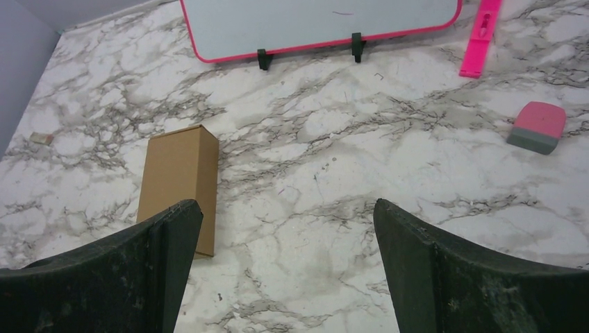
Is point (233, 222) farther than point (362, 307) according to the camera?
Yes

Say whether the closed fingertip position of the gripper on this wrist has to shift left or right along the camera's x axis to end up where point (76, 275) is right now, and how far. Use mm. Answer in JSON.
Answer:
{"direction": "left", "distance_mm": 44}

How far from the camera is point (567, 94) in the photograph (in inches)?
13.70

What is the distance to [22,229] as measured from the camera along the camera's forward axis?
54.0 centimetres

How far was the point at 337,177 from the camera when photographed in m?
0.395

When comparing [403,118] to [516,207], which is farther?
[403,118]

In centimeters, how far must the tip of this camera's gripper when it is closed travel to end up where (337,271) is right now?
23.1

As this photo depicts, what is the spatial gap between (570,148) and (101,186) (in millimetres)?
670

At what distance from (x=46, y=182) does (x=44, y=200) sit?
0.039 m

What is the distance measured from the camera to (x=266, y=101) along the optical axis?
18.99 inches

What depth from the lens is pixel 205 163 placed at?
42.7 cm

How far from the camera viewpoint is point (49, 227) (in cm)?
52.1

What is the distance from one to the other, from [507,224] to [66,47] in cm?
98.8

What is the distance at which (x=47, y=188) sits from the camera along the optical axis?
564mm

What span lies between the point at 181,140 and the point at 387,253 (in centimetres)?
37.6

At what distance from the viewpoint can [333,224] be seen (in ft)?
1.224

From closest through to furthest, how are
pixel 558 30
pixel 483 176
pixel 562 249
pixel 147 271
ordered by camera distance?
1. pixel 147 271
2. pixel 562 249
3. pixel 483 176
4. pixel 558 30

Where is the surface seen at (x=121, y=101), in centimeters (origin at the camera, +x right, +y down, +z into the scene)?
(-34.9, -13.3, 59.7)

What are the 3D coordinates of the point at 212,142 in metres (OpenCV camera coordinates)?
(-0.127, -0.039, 0.454)

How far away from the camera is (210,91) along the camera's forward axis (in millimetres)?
530

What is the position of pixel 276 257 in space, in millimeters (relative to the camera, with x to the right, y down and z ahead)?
(-25, 113, 379)

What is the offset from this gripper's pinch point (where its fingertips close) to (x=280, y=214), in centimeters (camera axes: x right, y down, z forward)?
(-1.6, 4.3, 25.0)

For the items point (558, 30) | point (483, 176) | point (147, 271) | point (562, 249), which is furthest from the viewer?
point (558, 30)

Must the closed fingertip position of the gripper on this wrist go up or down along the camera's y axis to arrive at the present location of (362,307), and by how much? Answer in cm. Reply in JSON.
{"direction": "down", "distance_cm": 13.3}

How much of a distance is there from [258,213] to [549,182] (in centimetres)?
33.9

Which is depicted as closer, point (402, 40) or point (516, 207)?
point (516, 207)

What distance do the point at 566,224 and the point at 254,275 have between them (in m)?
0.343
